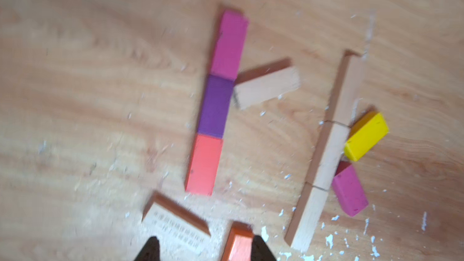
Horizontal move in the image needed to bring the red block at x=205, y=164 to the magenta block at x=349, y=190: right.
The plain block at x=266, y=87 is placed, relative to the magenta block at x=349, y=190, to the left in this shot.
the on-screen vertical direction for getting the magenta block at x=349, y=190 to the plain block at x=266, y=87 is up
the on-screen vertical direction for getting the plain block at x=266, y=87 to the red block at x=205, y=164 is down
